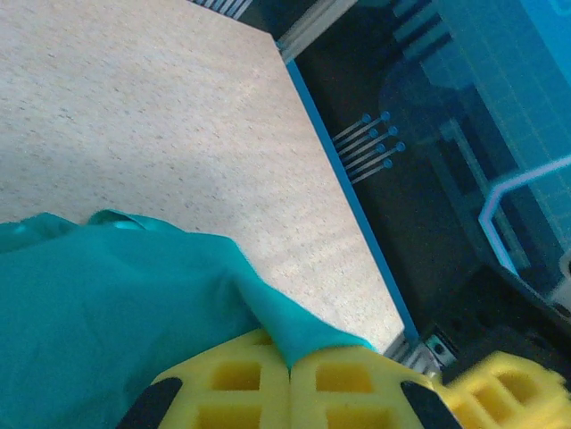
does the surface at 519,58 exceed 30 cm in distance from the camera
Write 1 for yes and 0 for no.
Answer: 1
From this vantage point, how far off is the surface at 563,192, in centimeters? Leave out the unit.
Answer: 56.1
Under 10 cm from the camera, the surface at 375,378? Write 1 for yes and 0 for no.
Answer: 1
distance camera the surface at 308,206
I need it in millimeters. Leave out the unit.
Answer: 621
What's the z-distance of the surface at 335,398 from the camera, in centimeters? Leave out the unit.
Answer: 5.9
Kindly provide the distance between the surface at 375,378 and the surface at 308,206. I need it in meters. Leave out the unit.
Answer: 0.559
